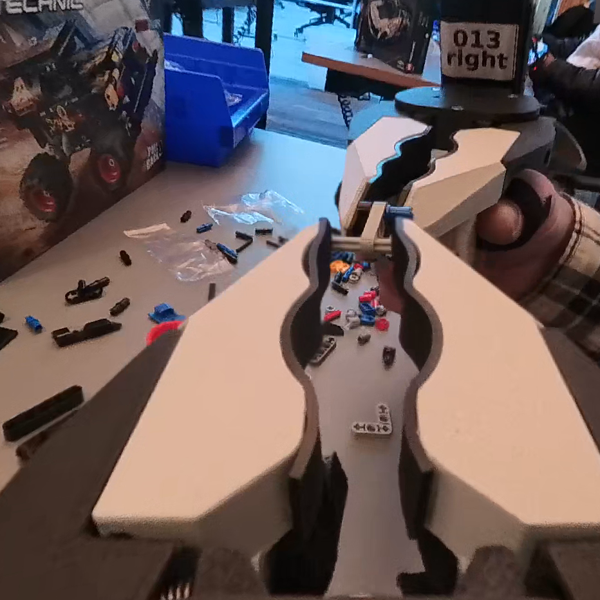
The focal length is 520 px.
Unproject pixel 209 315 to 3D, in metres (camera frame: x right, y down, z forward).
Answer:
(-0.016, 0.002, 0.101)

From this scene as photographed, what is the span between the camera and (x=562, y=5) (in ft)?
9.85

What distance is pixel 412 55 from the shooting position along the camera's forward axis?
157.3 cm

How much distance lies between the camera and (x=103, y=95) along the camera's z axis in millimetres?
443

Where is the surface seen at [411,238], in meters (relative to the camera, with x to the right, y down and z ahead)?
(0.027, -0.015, 0.119)

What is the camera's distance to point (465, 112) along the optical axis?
22.8cm

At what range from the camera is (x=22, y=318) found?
35.4cm

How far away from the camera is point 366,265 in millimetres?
444

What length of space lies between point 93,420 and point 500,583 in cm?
6.0

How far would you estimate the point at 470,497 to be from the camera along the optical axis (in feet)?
0.21

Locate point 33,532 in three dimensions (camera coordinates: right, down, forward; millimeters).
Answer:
(-31, 27, 68)

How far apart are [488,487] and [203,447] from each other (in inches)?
1.54

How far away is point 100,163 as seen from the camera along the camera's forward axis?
462mm

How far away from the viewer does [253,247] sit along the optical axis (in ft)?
1.52

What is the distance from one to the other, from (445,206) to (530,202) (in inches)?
2.54
